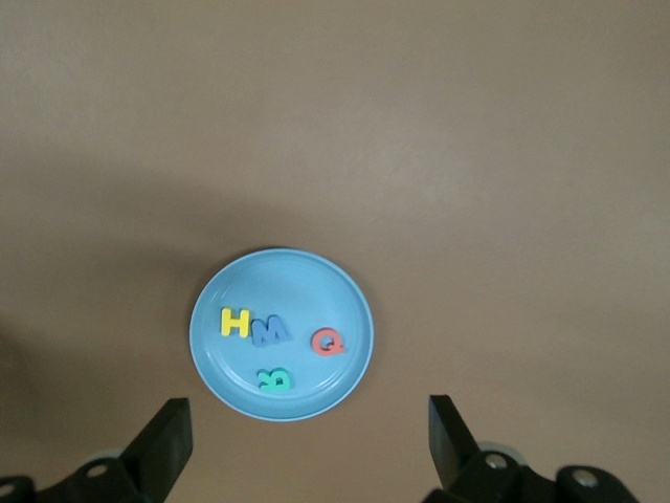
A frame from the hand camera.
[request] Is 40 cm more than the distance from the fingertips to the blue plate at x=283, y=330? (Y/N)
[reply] Y
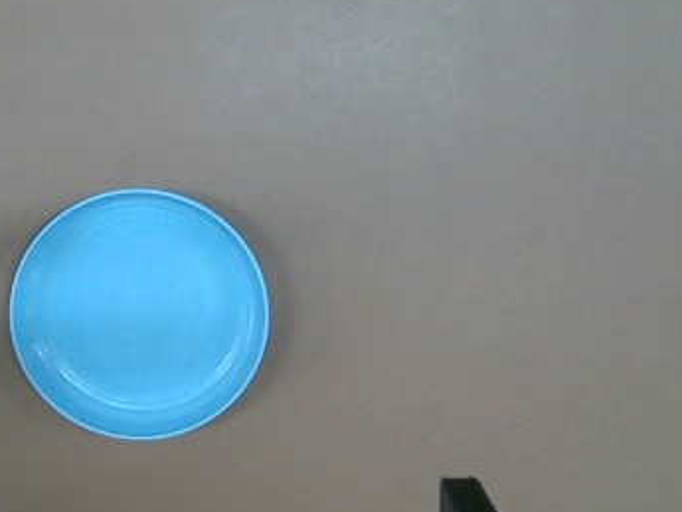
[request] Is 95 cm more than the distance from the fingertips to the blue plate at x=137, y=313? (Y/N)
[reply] Y
